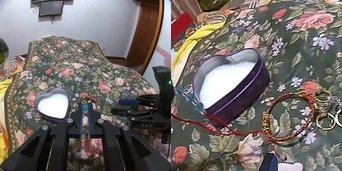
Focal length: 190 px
Based on this photo, what's the distance between the surface at (x=266, y=165) and the surface at (x=267, y=70) (mm)? 178 mm
Based on this photo, what's the distance between the surface at (x=203, y=5) and the surface at (x=181, y=141) (mm)? 1816 mm
Based on this photo, what's the distance between the surface at (x=324, y=52) and the surface at (x=334, y=138) (mm)? 110 mm
Let me know the depth of the surface at (x=273, y=42). Measure in mm. 291 mm
Is the surface at (x=267, y=70) or is the surface at (x=266, y=165) the farther one from the camera? the surface at (x=267, y=70)
please estimate depth for the surface at (x=203, y=5)
Measure in mm. 1766 mm
Depth check: is the surface at (x=334, y=138) in front of the surface at (x=324, y=52) from the camera's point of view? (Y/N) Y
How far into the scene is the surface at (x=181, y=141), counting from the camera (mm)? 231 mm
